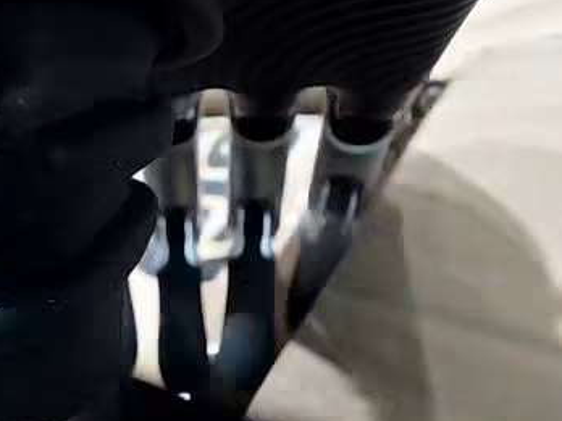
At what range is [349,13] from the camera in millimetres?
78

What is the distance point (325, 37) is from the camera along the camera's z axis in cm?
8.2

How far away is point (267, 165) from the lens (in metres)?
0.131

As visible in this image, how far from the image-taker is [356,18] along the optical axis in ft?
0.259

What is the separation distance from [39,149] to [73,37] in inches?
0.47

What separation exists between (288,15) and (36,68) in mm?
41

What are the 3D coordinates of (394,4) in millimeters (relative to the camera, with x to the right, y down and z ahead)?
(15, -29, 78)

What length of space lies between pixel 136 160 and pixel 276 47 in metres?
0.033

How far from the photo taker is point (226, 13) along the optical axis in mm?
72

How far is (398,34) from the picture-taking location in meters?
0.085

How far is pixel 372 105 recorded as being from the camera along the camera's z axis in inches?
4.27

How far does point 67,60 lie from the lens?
49 mm

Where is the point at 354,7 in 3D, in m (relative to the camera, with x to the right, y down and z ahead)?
(0.010, -0.028, 0.077)

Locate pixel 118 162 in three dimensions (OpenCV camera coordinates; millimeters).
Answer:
(-20, -6, 60)

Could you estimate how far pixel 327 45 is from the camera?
85 mm
